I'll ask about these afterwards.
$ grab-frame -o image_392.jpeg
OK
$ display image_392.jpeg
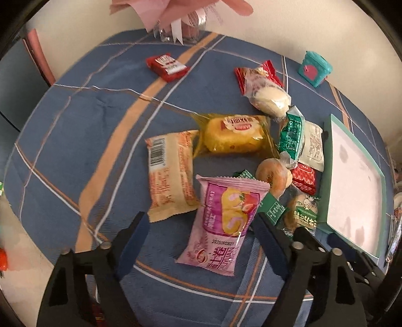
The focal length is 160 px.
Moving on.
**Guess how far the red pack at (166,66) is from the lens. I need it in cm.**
22.3

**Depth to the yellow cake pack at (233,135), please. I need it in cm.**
16.0

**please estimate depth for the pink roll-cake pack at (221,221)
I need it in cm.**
12.0

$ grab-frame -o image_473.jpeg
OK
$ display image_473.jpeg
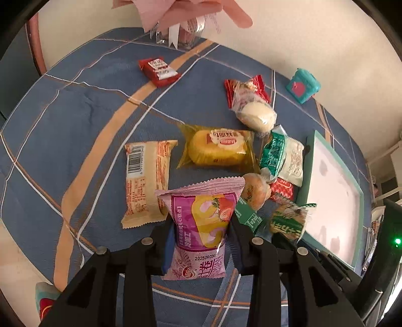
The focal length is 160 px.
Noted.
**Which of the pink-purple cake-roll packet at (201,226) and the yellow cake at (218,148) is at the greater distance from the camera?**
yellow cake

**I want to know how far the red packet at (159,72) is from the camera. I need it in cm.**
22.3

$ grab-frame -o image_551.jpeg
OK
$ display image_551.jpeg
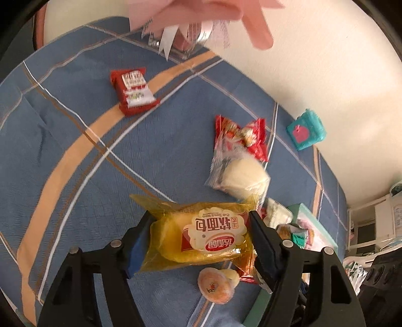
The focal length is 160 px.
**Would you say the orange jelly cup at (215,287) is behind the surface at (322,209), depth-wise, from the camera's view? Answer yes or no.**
no

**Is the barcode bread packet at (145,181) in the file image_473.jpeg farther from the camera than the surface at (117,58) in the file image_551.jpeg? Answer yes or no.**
no

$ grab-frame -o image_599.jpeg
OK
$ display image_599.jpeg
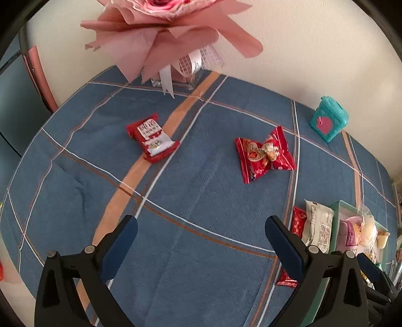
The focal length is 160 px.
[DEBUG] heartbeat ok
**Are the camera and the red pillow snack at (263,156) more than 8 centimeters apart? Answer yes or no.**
yes

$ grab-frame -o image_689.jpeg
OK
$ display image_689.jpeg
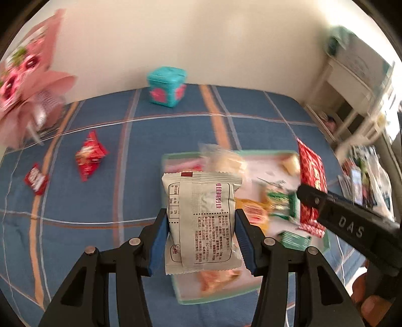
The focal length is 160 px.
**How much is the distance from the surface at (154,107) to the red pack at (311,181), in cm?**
36.6

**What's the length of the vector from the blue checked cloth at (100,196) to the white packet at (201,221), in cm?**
21.3

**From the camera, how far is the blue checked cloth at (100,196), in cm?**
22.8

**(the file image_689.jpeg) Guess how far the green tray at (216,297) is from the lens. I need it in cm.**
15.5

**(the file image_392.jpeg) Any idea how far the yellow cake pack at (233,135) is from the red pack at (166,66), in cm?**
18.7

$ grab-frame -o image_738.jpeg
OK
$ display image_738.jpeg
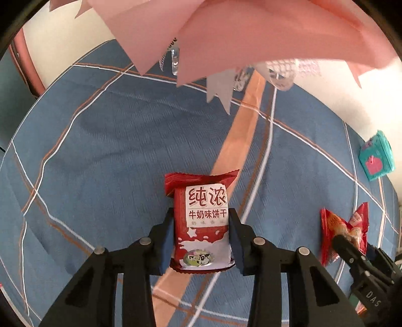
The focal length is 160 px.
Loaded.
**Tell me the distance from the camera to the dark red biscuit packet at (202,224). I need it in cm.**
10.1

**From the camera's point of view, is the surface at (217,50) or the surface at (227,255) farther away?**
surface at (227,255)

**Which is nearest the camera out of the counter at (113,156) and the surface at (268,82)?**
counter at (113,156)

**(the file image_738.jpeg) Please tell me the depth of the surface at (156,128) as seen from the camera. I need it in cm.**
15.3

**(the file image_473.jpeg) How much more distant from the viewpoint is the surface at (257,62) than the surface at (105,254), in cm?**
31.9

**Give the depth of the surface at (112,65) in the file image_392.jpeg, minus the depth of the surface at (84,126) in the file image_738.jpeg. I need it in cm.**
11.7

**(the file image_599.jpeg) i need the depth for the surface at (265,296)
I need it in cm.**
13.7

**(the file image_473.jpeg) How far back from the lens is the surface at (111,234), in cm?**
14.5

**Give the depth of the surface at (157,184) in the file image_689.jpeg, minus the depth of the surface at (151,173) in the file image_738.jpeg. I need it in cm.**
12.0

